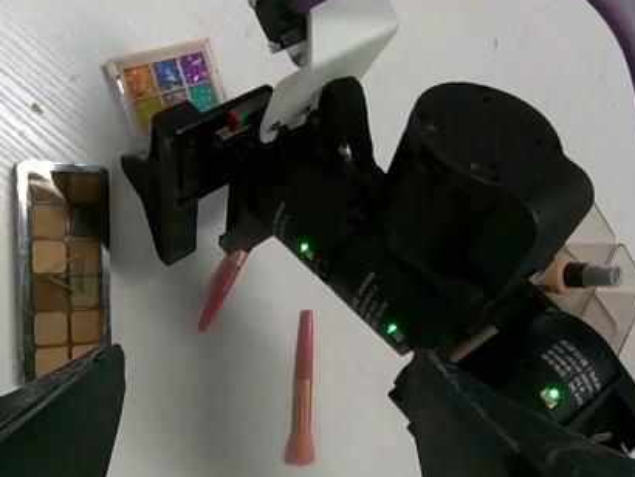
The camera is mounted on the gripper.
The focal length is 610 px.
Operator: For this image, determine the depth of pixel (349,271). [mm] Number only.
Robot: 278
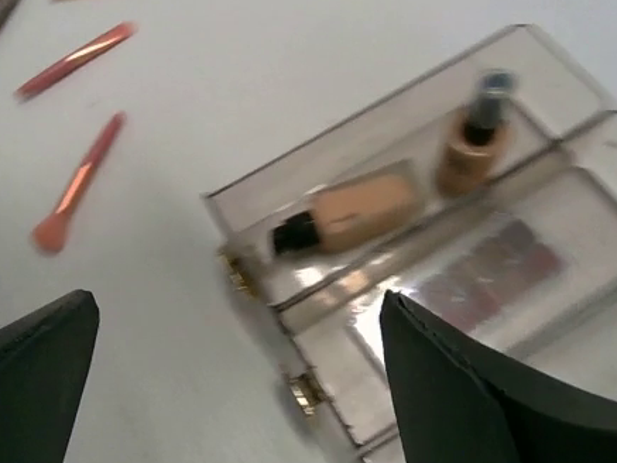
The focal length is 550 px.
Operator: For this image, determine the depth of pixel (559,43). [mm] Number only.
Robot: 415
